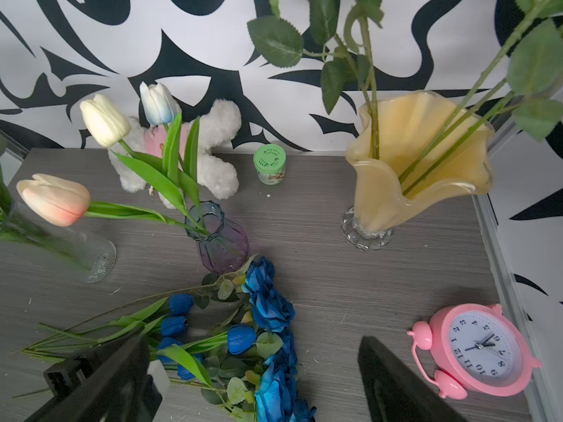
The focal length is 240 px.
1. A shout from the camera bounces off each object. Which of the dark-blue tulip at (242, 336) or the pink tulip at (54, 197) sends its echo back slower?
the dark-blue tulip
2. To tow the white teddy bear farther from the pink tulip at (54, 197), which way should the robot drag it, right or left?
right
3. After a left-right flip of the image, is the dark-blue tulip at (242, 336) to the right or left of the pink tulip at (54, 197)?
left
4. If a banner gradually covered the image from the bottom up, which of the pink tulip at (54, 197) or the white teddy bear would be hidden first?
the pink tulip
